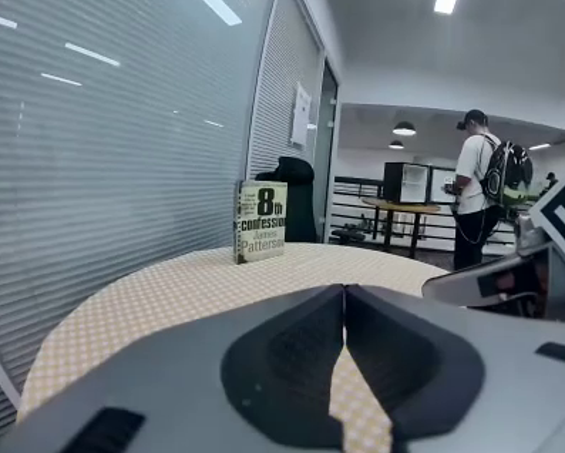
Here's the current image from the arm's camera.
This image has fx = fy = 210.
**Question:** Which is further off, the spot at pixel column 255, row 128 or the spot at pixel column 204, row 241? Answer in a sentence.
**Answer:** The spot at pixel column 255, row 128 is deeper.

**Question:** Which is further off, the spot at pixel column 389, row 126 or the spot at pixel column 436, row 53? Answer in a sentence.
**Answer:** The spot at pixel column 389, row 126 is deeper.

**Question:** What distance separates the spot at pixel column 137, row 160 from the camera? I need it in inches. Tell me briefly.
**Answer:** Close to 24.0 inches.

